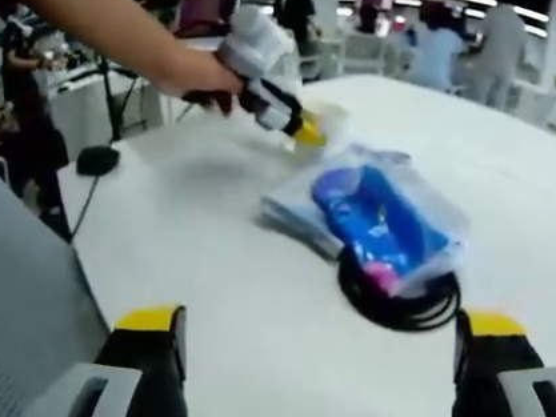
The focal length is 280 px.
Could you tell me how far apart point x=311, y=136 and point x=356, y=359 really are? 266 millimetres.
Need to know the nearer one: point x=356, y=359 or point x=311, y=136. Point x=356, y=359.
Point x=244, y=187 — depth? 368 millimetres.
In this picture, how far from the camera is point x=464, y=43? 1859 millimetres.
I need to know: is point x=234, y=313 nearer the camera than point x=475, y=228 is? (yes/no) Yes.
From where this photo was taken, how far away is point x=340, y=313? 213 millimetres.
